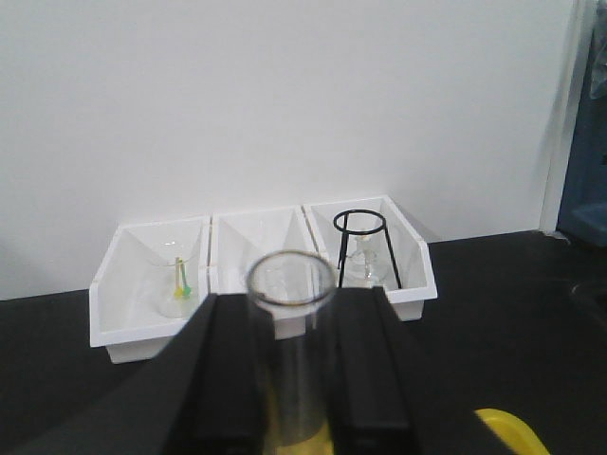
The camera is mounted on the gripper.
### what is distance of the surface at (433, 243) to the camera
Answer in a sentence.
The camera is separated from the surface at (433, 243) by 0.884 metres.

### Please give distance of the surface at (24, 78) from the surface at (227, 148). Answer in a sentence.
The straight-line distance between the surface at (24, 78) and the surface at (227, 148) is 0.301 metres.

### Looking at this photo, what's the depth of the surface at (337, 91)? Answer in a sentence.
Measured from the camera, the surface at (337, 91) is 0.745 metres away.

